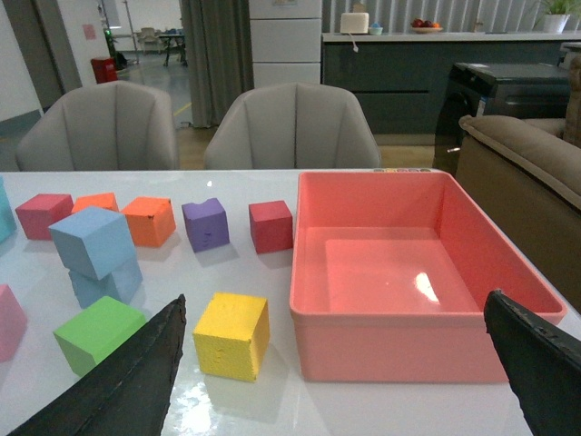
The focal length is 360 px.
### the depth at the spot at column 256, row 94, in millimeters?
Roughly 1004 millimeters

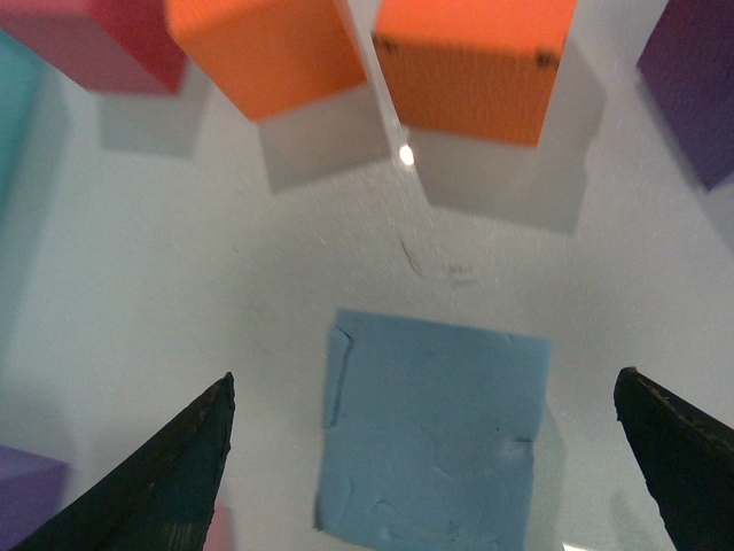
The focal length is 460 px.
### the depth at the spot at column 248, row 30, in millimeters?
Roughly 163 millimeters

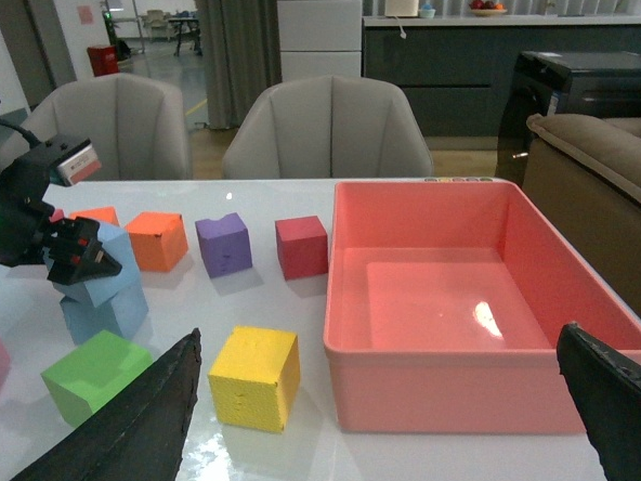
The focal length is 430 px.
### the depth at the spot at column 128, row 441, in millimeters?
Roughly 71 millimeters

